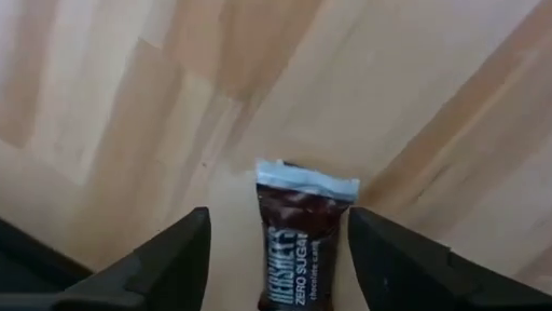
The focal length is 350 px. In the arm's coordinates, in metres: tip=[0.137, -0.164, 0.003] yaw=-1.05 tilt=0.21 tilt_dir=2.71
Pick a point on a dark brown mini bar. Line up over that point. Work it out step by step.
Dark brown mini bar: pixel (294, 264)
Where the gripper would land: (282, 213)
Error right in the image ≈ 0.005 m
Error up in the image ≈ -0.021 m
Image right, in the arm's axes = (cos(yaw), sin(yaw)) = (cos(-1.05), sin(-1.05)) = (0.498, -0.867)
Image up, in the arm's axes = (-sin(yaw), cos(yaw)) = (0.867, 0.498)
Move = error right × image right + error up × image up = 0.005 × (0.498, -0.867) + (-0.021) × (0.867, 0.498) = (-0.016, -0.015) m
New position = tip + move = (0.137, -0.164) + (-0.016, -0.015) = (0.121, -0.179) m
Distance to move = √((-0.016)² + (-0.015)²) = 0.022 m
Already lined up (within 0.02 m)? 0.022 ≥ 0.02, so no
